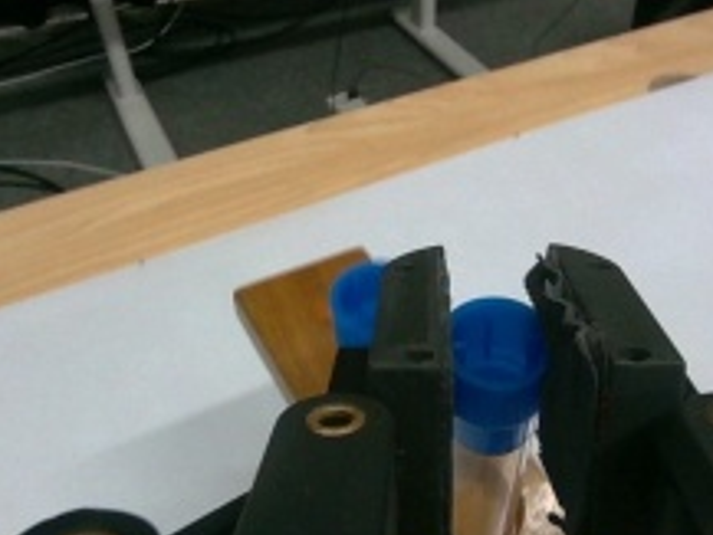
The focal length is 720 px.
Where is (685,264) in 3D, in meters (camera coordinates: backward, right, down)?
(-0.300, 0.144, -0.002)

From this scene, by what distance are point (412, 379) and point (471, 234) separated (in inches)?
9.91

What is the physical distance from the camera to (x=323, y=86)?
1676 mm

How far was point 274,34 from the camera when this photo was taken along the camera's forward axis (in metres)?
1.900

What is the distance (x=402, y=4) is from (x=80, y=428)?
6.351ft

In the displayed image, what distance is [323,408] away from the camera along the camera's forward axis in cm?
7.2

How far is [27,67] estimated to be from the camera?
179.6 centimetres

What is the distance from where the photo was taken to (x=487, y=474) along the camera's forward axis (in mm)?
99

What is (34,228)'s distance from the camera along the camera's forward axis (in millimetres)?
370

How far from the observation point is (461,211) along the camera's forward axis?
1.095 ft

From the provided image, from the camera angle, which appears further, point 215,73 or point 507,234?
point 215,73

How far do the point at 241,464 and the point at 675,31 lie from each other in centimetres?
45.8

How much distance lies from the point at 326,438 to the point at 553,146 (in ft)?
1.090

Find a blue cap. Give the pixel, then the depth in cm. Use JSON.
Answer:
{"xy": [494, 356], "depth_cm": 8.8}

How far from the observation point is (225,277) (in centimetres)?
30.7

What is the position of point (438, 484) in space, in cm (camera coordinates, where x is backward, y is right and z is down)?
(-7.8, 0.9, 2.4)

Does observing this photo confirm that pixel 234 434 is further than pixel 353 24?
No
